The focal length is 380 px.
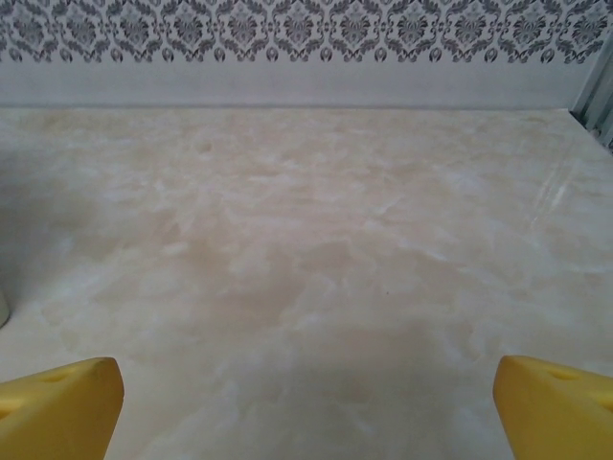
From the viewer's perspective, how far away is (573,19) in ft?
1.248

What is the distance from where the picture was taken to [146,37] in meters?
0.412

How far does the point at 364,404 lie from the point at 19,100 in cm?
53.3

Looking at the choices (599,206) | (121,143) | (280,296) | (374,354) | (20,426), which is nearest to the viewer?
(20,426)

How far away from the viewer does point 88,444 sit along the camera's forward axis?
81 mm

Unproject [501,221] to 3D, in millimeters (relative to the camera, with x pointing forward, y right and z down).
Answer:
(275, 143, -9)

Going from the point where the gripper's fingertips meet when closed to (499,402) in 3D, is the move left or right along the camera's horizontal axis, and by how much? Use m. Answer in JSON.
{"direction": "right", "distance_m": 0.048}

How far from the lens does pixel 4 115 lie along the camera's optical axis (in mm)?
411

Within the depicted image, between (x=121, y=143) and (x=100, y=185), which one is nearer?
(x=100, y=185)

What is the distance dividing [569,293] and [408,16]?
312mm

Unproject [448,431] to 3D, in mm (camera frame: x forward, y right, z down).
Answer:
(171, 65, 91)

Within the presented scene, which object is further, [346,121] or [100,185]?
[346,121]

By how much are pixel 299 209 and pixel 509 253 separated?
150 mm

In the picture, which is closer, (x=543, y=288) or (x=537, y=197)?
(x=543, y=288)

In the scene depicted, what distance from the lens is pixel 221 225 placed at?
0.276 m

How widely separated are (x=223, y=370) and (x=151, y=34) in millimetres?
382

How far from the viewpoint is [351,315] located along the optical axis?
21.8 cm

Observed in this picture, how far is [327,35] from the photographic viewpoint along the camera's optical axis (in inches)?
15.87

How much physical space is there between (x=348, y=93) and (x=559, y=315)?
32.4 cm

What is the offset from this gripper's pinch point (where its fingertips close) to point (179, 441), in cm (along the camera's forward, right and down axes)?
(7.7, -5.9, 5.9)

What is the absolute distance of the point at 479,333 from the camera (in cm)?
20.8

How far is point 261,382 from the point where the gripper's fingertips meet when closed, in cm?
10.7

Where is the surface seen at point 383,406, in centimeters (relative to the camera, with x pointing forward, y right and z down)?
(18.0, 3.7, 8.3)

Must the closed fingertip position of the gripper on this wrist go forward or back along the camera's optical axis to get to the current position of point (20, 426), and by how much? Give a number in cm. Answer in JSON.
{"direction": "back", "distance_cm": 3.1}

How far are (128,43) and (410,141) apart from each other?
32.8cm

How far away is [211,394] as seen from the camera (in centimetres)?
18.6

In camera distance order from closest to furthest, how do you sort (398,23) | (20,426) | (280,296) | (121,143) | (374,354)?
(20,426) < (374,354) < (280,296) < (121,143) < (398,23)
